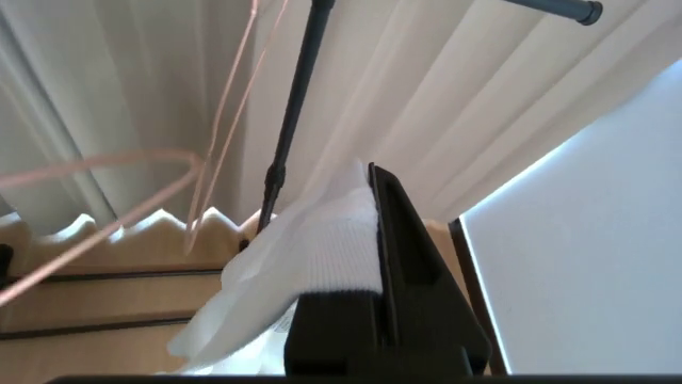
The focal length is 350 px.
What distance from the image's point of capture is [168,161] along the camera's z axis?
95.8 centimetres

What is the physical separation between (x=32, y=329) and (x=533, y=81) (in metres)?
1.610

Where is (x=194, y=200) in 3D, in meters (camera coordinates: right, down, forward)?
(-0.492, 0.025, 1.158)

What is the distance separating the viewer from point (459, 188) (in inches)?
56.06

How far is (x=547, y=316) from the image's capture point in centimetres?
117.6

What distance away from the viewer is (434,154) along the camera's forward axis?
118.0cm

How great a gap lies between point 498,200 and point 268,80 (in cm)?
106.2

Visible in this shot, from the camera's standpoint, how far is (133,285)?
3.853 ft

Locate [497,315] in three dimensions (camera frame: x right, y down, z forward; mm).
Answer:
(634, 495, 1386)

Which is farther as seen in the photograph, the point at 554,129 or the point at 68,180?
the point at 554,129

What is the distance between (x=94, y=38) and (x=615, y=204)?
1318 mm

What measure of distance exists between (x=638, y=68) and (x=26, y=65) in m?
1.354

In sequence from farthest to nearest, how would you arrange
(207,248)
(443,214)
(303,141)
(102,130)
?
1. (443,214)
2. (207,248)
3. (303,141)
4. (102,130)

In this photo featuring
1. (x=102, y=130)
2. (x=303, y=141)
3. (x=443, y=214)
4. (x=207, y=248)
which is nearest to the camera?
(x=102, y=130)

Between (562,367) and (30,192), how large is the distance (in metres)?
1.720

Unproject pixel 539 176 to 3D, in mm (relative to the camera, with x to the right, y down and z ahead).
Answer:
(708, -57, 1218)

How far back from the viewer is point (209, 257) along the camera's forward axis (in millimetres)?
1299

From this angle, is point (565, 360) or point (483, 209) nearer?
point (565, 360)

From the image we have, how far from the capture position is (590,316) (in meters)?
1.040

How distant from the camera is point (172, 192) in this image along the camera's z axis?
3.420ft

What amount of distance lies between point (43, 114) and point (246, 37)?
454 mm

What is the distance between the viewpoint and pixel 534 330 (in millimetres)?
1225

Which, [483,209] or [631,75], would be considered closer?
[631,75]
